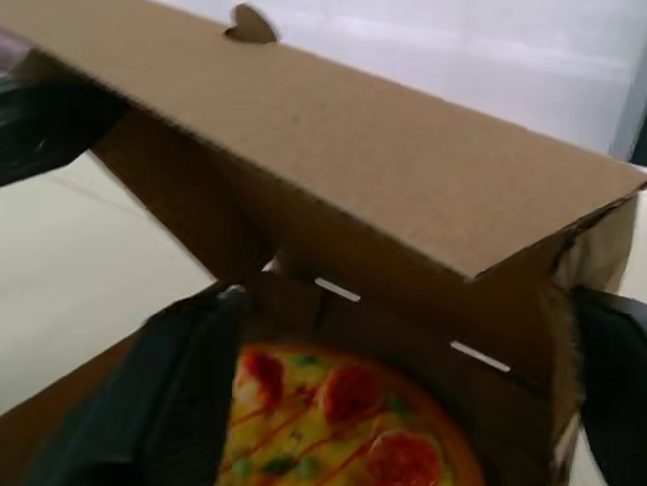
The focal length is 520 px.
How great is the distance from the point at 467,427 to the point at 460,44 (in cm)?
65.4

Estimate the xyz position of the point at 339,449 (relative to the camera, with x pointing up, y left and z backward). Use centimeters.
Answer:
(-9.0, -0.7, -22.1)

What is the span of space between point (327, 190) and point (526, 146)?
0.118ft

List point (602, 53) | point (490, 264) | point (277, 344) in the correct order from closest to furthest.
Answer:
point (490, 264), point (277, 344), point (602, 53)

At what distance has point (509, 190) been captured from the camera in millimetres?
77

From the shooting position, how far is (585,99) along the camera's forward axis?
0.690 meters

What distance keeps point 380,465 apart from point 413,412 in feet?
0.106

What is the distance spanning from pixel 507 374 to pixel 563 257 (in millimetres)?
170

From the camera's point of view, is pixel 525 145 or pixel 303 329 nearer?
pixel 525 145

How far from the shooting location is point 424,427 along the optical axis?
22.8 cm

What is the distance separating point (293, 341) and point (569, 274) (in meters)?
0.208

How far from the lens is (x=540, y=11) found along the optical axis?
2.216ft

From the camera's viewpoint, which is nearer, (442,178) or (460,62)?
(442,178)

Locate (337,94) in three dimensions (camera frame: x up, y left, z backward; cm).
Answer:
(2.9, -0.3, -10.2)

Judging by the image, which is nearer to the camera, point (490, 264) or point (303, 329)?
point (490, 264)

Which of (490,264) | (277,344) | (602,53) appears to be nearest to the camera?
(490,264)

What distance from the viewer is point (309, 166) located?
81 millimetres

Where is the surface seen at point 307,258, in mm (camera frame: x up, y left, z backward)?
(-9, 8, -278)

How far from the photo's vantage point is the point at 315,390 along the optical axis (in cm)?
24.5

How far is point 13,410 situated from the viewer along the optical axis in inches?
8.33

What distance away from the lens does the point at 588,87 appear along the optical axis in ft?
2.240

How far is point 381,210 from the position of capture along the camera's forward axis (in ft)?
0.238

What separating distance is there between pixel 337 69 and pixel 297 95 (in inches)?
0.62
